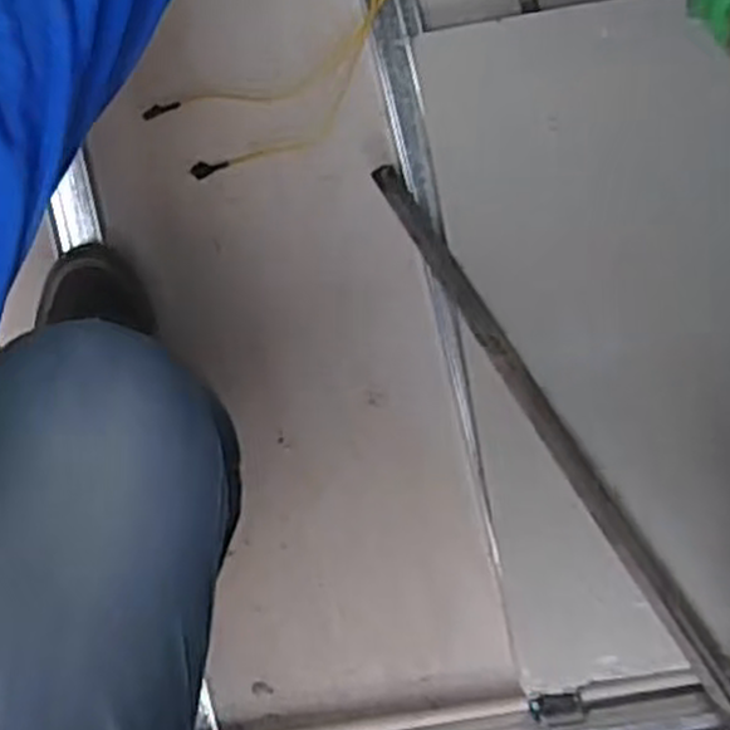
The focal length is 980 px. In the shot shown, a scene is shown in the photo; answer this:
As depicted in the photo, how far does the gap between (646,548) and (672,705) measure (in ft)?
0.493

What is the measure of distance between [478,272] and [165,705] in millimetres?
629

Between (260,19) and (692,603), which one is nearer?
(260,19)

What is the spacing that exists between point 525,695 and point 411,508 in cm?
19.9

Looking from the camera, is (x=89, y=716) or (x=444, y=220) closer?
(x=89, y=716)

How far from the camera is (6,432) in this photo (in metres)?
0.346

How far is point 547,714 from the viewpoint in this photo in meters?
1.013

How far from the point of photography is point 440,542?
990mm

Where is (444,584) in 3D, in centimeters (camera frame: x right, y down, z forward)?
(6.8, 20.0, 99.7)

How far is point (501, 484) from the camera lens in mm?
959

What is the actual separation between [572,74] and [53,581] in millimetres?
694

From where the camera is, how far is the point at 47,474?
13.37 inches

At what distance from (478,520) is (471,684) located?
0.154m

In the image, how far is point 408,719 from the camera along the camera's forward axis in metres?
1.014

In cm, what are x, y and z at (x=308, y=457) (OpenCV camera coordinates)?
(-5.8, 8.3, 95.9)

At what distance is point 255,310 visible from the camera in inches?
36.77

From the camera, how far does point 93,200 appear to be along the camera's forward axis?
2.891ft

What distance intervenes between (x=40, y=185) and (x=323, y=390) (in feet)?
2.181

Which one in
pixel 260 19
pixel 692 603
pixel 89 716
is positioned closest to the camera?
pixel 89 716

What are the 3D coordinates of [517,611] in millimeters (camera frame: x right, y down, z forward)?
(133, 220, 994)

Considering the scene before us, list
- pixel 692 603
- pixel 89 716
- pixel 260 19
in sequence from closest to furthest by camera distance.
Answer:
pixel 89 716
pixel 260 19
pixel 692 603

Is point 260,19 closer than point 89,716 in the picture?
No

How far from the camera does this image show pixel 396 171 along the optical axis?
90.5 cm
